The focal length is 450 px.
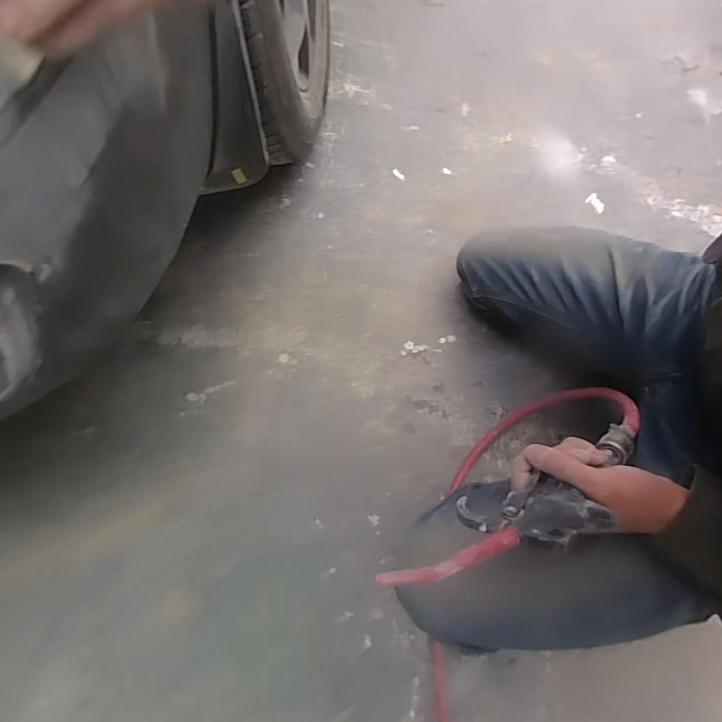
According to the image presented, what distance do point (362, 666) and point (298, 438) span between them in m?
0.354

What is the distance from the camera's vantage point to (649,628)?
1.275ft

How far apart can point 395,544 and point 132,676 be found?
0.433 metres

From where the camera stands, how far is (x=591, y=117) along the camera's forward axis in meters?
0.922

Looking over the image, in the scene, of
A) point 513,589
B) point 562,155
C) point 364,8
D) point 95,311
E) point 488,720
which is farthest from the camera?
point 364,8

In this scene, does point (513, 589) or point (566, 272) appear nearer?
point (513, 589)

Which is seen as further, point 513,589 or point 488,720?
point 488,720

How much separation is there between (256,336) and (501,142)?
0.629 meters

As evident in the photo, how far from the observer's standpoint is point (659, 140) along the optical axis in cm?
90.7

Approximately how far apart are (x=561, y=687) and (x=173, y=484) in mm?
678

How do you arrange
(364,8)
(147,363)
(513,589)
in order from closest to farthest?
1. (513,589)
2. (147,363)
3. (364,8)

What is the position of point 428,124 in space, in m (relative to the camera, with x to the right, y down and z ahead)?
(0.141, -0.491, 0.926)

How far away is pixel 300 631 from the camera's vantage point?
69.0cm

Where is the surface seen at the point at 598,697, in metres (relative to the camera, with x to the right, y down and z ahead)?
(0.354, 0.502, 0.666)

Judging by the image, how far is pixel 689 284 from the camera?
0.507 m

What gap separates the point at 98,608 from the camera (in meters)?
0.674

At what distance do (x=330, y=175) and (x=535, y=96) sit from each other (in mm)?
473

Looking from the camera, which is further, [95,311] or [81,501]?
[81,501]

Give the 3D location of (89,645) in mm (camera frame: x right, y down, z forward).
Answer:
(-404, 423, 664)

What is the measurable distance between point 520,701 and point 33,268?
0.821 meters

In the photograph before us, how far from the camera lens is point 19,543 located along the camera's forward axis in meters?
0.700

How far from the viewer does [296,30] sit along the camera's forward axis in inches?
27.51

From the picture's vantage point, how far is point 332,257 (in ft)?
2.773
